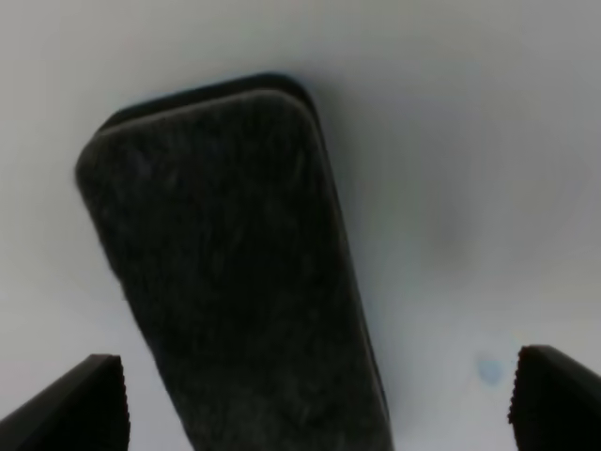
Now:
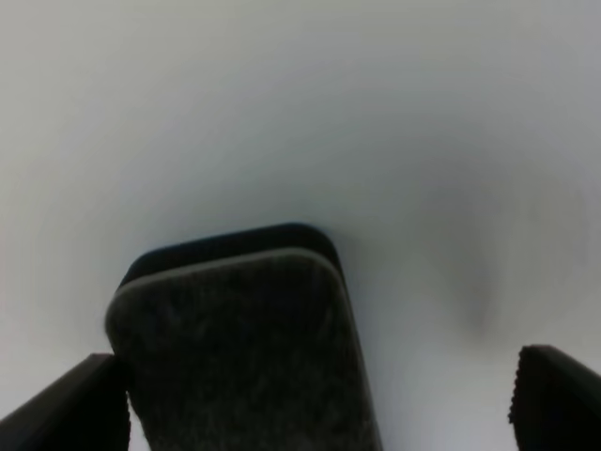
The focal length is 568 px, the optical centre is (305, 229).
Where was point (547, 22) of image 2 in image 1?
out of view
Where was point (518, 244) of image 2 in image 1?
[505, 100]
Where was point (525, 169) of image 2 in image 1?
[511, 14]
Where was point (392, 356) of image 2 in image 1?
[377, 226]
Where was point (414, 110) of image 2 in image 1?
out of view
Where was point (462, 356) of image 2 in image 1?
[448, 224]
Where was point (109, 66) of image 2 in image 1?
out of view
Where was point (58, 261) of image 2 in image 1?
[31, 130]
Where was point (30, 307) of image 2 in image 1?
[8, 181]
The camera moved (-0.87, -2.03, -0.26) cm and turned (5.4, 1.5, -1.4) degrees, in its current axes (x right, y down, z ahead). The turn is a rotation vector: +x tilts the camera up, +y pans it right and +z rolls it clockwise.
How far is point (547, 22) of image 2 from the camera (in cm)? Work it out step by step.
In image 1: out of view, so can't triangulate
Depth ≈ 12.4 cm
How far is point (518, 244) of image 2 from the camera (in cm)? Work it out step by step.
In image 1: (505, 100)
Lens distortion: small
With the camera's turn undone = (505, 100) rotated by (-5.4, -1.5, 1.4) degrees = (488, 161)
Disparity in y = 161 − 244 = -83 px
Pixels from centre = 161 − 229 = -68 px
Depth = (focal length × move down − pixels from centre × move ahead) / disparity = (568 × (-2.03) − (-68) × (-0.26)) / (-83) = (-1153.04 − 17.68) / (-83) = -1170.72 / (-83) = 14.1 cm
